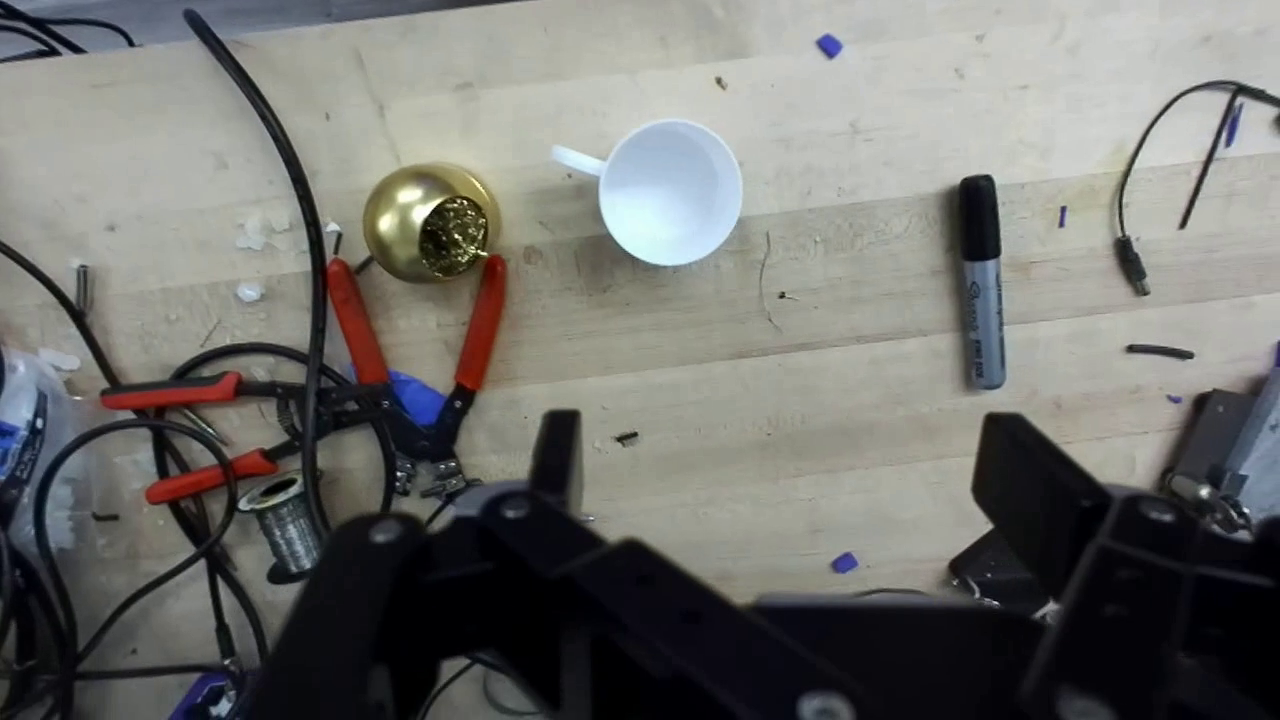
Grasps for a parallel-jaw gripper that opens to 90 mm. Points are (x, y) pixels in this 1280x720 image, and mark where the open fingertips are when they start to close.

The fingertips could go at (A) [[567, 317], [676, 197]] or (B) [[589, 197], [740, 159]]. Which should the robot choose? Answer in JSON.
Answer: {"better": "B", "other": "finger_hits_object"}

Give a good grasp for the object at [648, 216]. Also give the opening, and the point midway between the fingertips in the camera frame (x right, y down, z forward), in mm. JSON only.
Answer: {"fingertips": [[632, 110], [671, 274]], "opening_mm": 90, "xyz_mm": [5, -91, 400]}

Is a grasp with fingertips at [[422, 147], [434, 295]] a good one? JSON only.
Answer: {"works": true}

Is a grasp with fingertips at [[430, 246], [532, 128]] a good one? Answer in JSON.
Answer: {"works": false, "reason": "finger_hits_object"}

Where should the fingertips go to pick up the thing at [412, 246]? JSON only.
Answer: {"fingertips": [[400, 147], [463, 292]]}

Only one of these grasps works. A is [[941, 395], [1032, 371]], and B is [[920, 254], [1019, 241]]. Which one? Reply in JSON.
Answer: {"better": "B", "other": "off_balance"}

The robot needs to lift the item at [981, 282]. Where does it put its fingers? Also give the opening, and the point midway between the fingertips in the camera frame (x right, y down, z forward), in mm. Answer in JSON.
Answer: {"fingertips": [[942, 290], [1004, 277]], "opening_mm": 40, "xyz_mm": [211, -50, 467]}

